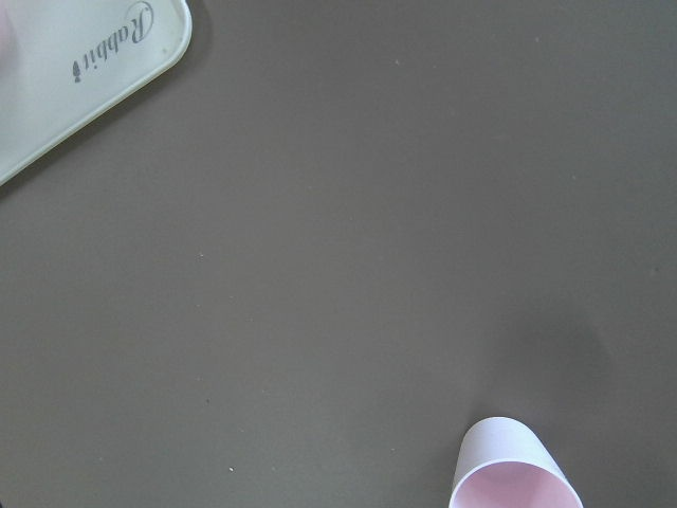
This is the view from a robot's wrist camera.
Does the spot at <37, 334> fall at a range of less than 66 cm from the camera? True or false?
True.

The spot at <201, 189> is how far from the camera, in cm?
38.8 cm or so.

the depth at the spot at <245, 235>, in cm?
The depth is 38.5 cm.

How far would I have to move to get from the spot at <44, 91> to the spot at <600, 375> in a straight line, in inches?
They're about 18.9 in apart.

